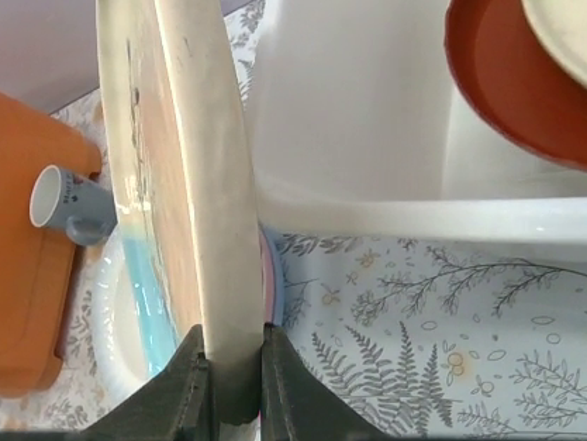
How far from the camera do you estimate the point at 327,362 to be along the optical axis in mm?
394

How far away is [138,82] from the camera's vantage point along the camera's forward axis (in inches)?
8.91

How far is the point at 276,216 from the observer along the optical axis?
0.228 meters

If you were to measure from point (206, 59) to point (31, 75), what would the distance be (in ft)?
2.480

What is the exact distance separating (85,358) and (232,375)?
1.819ft

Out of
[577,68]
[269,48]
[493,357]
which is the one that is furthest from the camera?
[493,357]

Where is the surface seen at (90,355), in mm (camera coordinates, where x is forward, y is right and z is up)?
(603, -231, -154)

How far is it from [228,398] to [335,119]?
18.8 centimetres

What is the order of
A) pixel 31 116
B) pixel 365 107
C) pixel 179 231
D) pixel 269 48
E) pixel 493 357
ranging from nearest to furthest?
pixel 179 231
pixel 269 48
pixel 365 107
pixel 493 357
pixel 31 116

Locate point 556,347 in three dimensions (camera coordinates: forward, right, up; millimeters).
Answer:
(303, 140, -68)

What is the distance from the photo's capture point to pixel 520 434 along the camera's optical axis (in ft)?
0.988

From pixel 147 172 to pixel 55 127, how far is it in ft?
1.612

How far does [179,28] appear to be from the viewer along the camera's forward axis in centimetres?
10.8

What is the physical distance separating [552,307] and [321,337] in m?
0.157

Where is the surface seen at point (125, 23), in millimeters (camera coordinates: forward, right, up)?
(234, -71, 83)

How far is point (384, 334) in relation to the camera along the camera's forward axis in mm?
371

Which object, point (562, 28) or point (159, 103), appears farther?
point (562, 28)

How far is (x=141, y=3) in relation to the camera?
0.214m

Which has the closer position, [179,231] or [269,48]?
[179,231]

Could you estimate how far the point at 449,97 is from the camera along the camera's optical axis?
1.180 ft

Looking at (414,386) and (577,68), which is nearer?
(577,68)

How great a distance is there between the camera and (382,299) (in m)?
0.380

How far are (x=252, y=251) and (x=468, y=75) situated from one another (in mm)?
204
